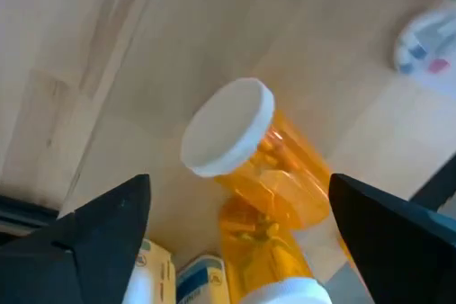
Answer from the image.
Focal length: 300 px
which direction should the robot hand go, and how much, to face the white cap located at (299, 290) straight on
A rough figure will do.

Right by 2 cm, then down by 5 cm.

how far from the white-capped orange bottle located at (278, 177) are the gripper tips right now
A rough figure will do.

About 4 cm.

